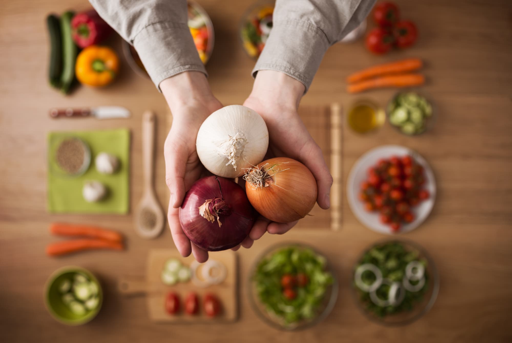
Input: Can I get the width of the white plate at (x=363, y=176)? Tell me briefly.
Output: About 8.1 inches across.
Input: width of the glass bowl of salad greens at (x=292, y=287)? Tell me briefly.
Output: That'd be about 8.1 inches.
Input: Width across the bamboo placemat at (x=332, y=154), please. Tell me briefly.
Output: It measures about 16.1 inches.
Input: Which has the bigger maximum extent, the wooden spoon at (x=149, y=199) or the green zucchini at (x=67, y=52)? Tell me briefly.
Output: The wooden spoon.
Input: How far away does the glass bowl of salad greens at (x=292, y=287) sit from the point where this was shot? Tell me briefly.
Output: Maybe 35.3 inches.
